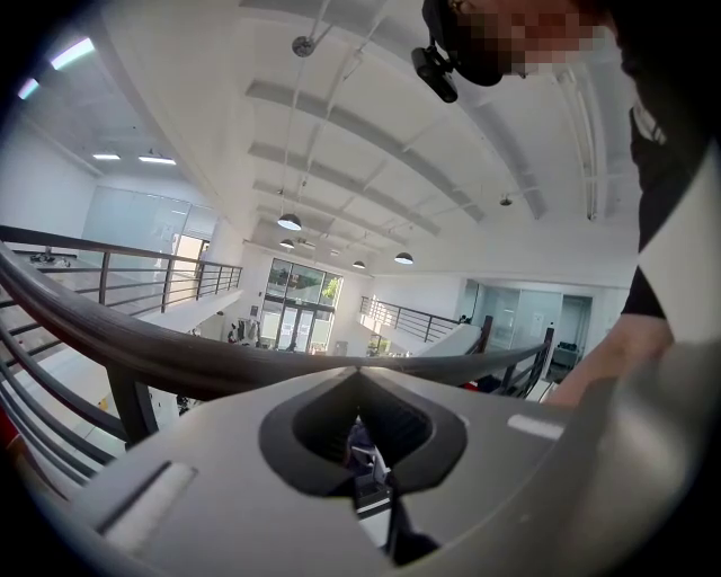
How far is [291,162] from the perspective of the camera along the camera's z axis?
10.101 feet

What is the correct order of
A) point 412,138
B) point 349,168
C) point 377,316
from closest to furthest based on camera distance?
point 412,138, point 349,168, point 377,316

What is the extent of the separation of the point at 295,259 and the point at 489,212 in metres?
6.570

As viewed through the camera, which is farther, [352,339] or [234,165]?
[352,339]

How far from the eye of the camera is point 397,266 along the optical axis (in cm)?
616.6

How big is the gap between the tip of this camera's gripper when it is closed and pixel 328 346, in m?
7.394

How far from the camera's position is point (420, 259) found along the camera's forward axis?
5.316m

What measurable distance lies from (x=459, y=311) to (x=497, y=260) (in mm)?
1714

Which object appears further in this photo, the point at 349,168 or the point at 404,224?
the point at 404,224

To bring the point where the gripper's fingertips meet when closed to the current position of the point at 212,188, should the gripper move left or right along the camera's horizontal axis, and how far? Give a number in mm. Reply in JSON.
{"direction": "left", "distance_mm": 2631}

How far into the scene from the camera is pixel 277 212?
5603 millimetres

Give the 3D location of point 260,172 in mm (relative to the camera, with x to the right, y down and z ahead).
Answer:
(-2544, -3015, 3606)

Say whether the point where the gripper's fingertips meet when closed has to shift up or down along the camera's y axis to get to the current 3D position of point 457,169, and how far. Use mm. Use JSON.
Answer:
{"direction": "up", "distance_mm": 2232}

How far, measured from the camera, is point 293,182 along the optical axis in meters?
3.884

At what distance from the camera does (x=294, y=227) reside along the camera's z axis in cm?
325.7

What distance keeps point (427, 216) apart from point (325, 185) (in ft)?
8.958

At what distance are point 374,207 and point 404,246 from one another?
2029 millimetres

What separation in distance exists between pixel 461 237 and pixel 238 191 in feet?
19.456

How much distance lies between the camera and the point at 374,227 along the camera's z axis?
5.433m

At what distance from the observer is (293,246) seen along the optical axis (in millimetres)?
5650

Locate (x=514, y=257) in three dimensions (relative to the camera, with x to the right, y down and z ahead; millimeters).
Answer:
(3473, -689, 3006)

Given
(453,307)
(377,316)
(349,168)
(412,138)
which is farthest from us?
(377,316)

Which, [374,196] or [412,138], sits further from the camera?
[374,196]

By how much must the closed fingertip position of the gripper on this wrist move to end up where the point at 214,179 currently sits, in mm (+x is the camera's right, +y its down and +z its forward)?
(-2534, -1967, 2058)

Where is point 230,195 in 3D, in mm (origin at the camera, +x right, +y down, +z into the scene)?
(-2919, -2123, 3081)

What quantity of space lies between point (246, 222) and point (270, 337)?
14.987 ft

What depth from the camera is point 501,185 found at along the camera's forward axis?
7.847 ft
